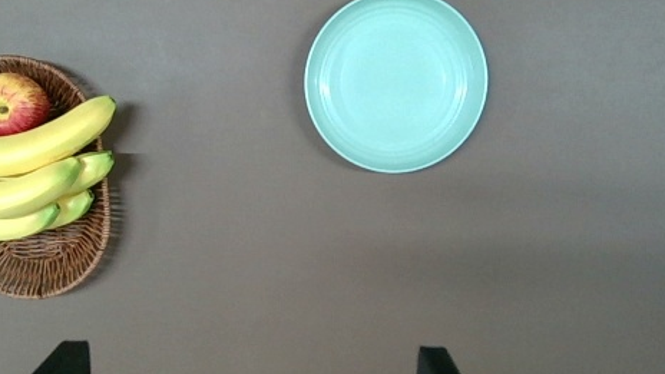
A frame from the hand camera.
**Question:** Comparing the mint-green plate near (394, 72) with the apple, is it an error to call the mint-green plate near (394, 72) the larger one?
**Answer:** no

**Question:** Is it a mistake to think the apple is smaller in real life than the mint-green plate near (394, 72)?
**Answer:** no

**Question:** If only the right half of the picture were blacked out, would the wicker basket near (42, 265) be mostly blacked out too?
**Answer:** no

